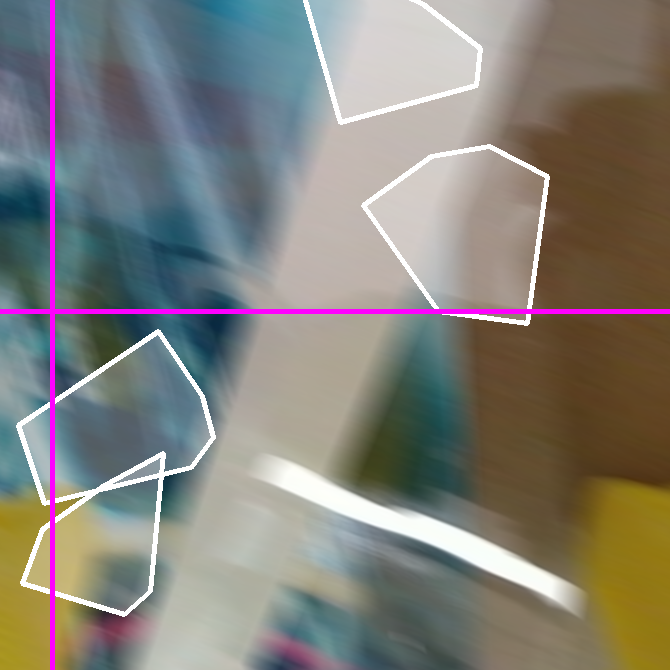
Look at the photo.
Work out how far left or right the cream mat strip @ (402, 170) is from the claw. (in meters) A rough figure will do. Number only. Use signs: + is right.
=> 0.01
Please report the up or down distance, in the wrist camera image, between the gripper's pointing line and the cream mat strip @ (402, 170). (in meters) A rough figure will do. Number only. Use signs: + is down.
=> -0.04
